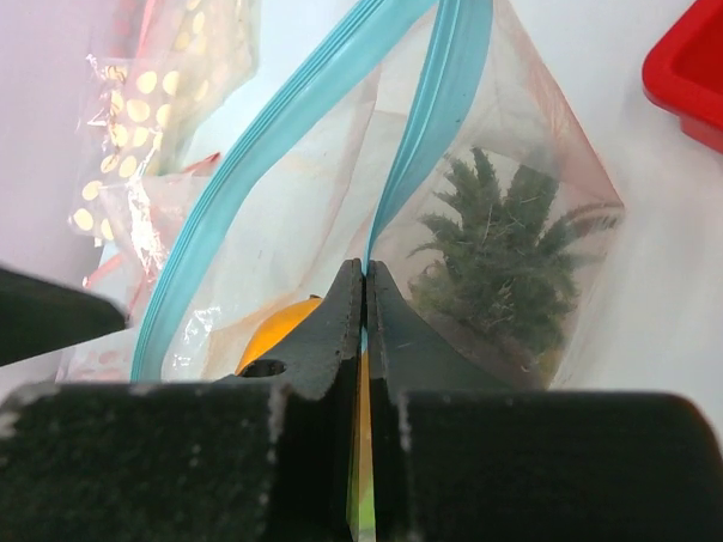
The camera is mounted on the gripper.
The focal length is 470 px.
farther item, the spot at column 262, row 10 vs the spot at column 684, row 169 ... spot at column 262, row 10
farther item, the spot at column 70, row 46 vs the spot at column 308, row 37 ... spot at column 70, row 46
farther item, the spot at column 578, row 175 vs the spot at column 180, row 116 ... spot at column 180, row 116
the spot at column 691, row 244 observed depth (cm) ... 28.1
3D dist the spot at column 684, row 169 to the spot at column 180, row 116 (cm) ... 58.7
